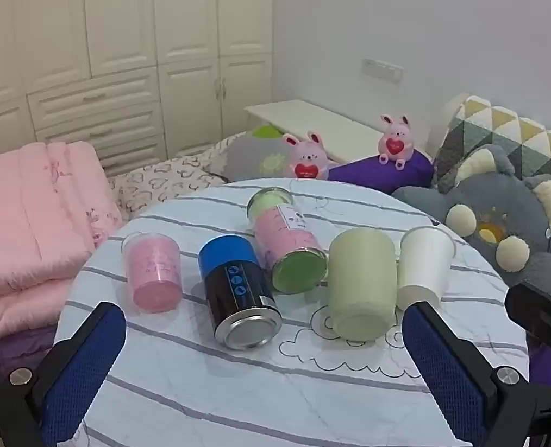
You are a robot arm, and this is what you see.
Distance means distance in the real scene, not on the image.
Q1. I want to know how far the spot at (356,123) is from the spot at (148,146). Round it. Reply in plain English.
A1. The distance from the spot at (356,123) to the spot at (148,146) is 123 centimetres.

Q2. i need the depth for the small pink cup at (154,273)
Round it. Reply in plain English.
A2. The scene depth at the small pink cup at (154,273) is 32 centimetres.

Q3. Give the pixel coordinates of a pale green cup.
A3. (362,283)

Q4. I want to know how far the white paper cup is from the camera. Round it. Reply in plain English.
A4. The white paper cup lies at roughly 33 centimetres from the camera.

